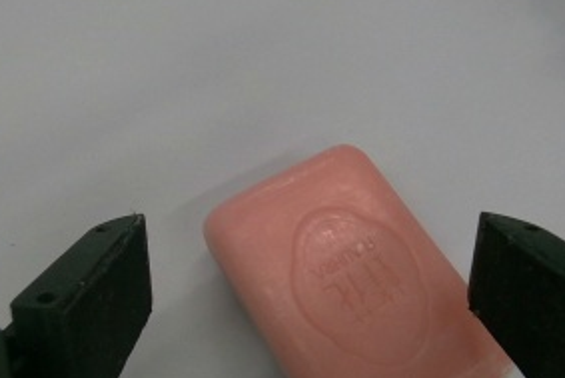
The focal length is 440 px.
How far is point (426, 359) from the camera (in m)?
0.111
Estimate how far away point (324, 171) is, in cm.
12.9
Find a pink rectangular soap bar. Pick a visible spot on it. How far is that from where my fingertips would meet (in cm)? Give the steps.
Where the fingertips would meet: at (302, 243), depth: about 11.4 cm
Pink rectangular soap bar: at (356, 299), depth: about 11.5 cm
Ahead = object depth - fingertip depth = 11.5 - 11.4 = 0.1 cm
Right of the fingertips: about 1.4 cm
Down from the fingertips: about 1.5 cm
Total distance = sqrt(ahead^2 + right^2 + down^2) = sqrt(0.1^2 + 1.4^2 + 1.5^2) = 2.1 cm
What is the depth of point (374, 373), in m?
0.108
